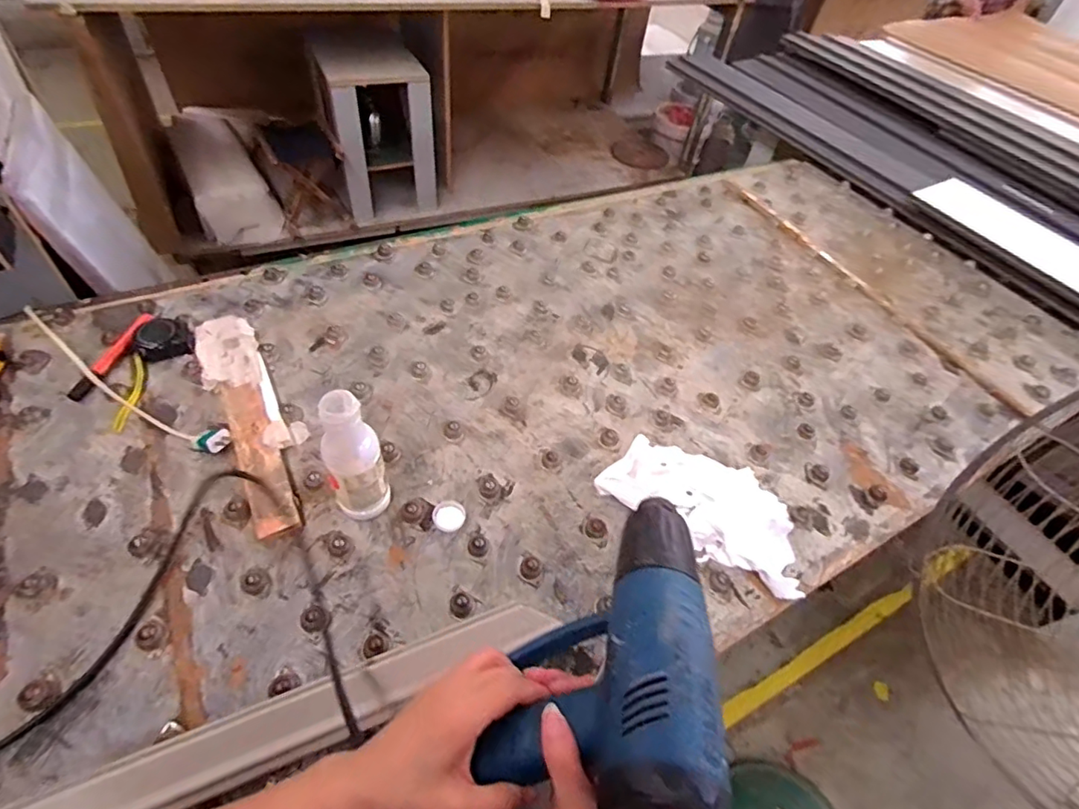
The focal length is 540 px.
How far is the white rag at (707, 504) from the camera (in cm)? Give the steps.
Opposite edges: (612, 463), (804, 596)
Real span ~ 30.5 cm
Span in pixels = sqrt((804 - 612)**2 + (596 - 463)**2) = 234 px
Distance from the camera = focal length * real span / span in pixels = 540 * 30.5 / 234 = 70.4 cm
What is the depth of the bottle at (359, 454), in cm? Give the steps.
Opposite edges: (331, 390), (373, 518)
Real span ~ 15.0 cm
Span in pixels = sqrt((373 - 331)**2 + (518 - 390)**2) = 135 px
Distance from the camera = focal length * real span / span in pixels = 540 * 15.0 / 135 = 60.0 cm
